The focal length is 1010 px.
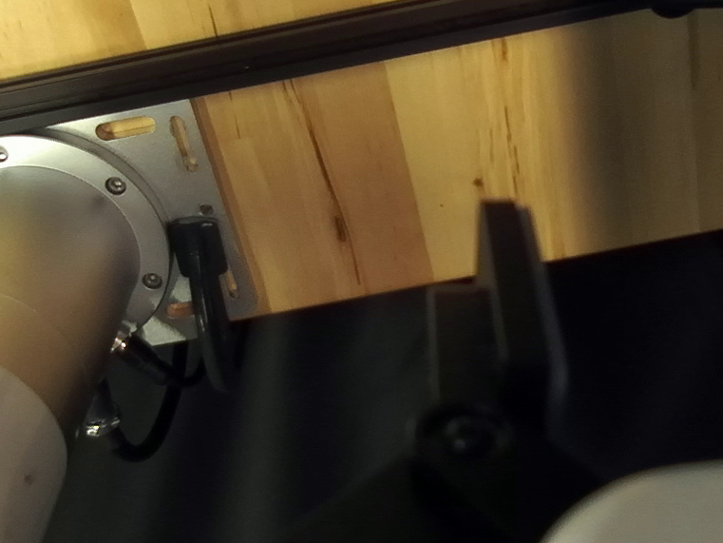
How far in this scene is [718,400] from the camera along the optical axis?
65.1 cm

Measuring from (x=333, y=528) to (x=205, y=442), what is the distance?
1.802 feet

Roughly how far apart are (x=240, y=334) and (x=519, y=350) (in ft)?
1.770

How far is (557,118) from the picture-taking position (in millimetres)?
482

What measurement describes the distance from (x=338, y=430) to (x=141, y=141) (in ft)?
0.722

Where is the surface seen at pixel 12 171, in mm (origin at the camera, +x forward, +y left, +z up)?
(476, 162, 47)

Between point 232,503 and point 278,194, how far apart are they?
208mm

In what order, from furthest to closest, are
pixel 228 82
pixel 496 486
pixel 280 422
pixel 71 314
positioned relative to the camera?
pixel 280 422 → pixel 228 82 → pixel 71 314 → pixel 496 486

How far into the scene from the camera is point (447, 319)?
128 mm

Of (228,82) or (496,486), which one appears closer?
(496,486)

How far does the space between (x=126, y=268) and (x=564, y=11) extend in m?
0.230

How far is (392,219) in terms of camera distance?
0.511 m

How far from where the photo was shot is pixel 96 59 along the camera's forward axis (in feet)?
1.547

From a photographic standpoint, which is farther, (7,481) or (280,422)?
(280,422)

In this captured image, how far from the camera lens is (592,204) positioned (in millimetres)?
506

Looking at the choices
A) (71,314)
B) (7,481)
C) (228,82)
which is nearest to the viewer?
(7,481)

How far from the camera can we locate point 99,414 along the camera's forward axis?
21.56 inches

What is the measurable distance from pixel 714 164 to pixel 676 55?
6.3 centimetres

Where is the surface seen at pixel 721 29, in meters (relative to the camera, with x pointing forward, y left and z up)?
(0.458, -0.166, 0.111)

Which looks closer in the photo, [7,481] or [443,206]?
[7,481]

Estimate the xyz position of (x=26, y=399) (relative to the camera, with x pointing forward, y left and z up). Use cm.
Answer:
(36.3, 11.8, -4.5)

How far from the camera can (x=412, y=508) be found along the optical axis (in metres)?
0.102

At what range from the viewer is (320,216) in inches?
20.08
